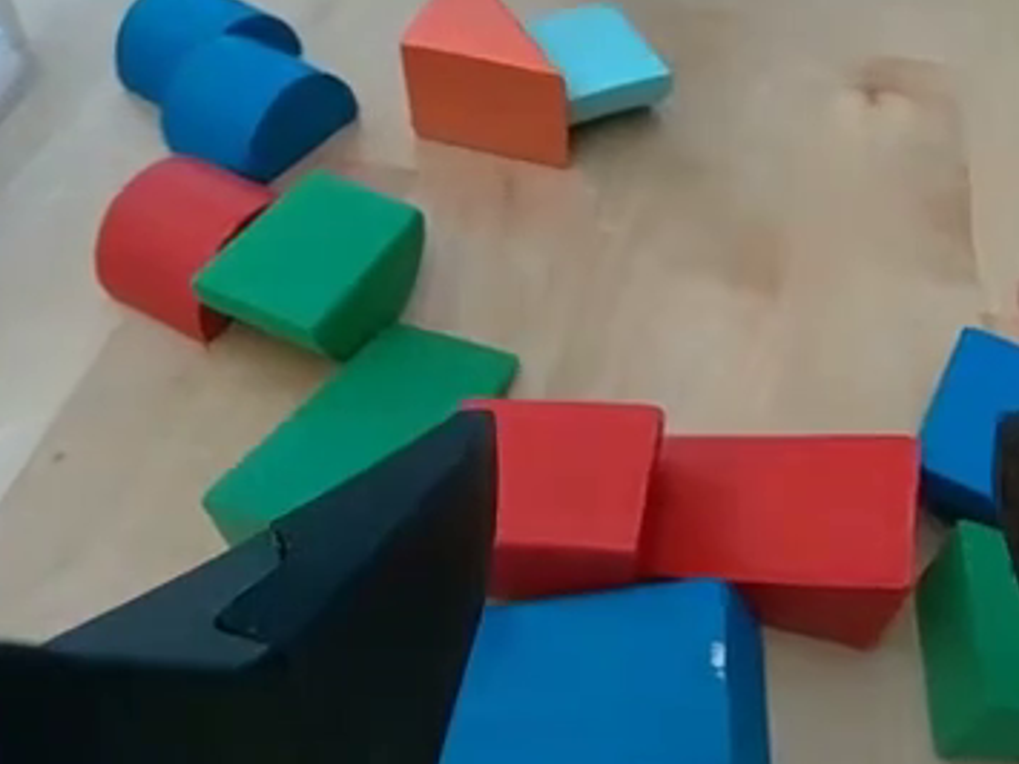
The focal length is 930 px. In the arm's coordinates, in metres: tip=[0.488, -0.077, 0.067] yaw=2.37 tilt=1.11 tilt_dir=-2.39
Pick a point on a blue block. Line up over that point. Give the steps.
Blue block: pixel (598, 696)
Where the gripper would land: (693, 625)
Offset right in the image ≈ -0.014 m
Offset up in the image ≈ -0.009 m
Image right, in the arm's axes = (cos(yaw), sin(yaw)) = (cos(2.37), sin(2.37)) = (-0.717, 0.697)
Image up, in the arm's axes = (-sin(yaw), cos(yaw)) = (-0.697, -0.717)
Move = offset right · image right + offset up · image up = -0.014 · (-0.717, 0.697) + (-0.009) · (-0.697, -0.717) = (0.016, -0.003) m
Goal = tip + move = (0.488, -0.077) + (0.016, -0.003) = (0.504, -0.080) m
Distance to move = √(0.016² + (-0.003)²) = 0.016 m
Lined up already (within 0.02 m)? 0.016 < 0.02, so yes
